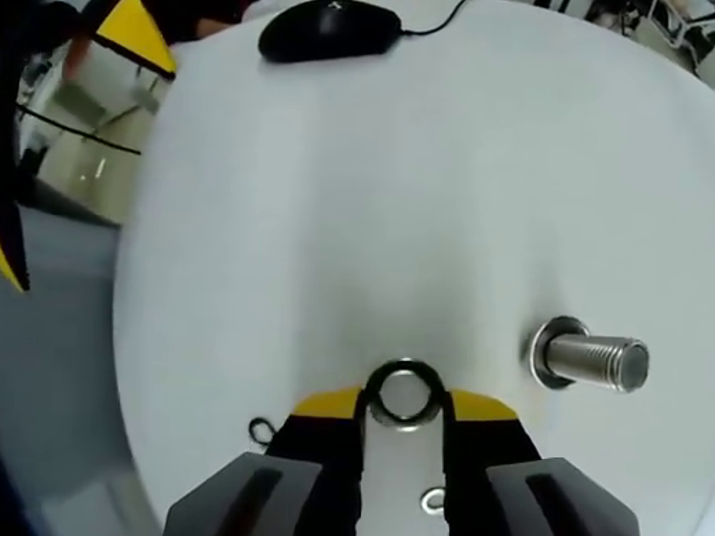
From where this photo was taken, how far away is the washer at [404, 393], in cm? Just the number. 12.8
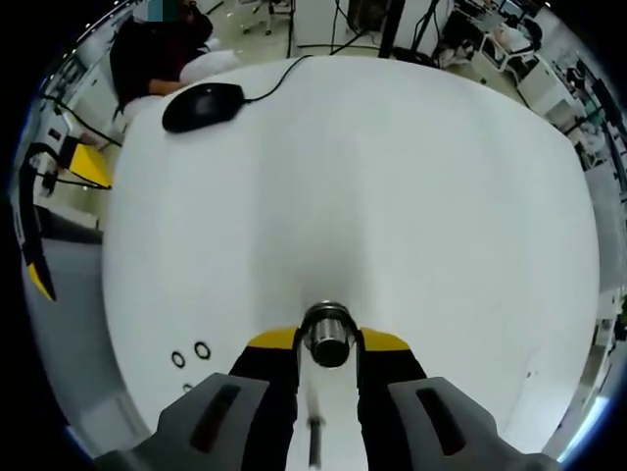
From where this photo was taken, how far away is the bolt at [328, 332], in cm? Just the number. 10.0
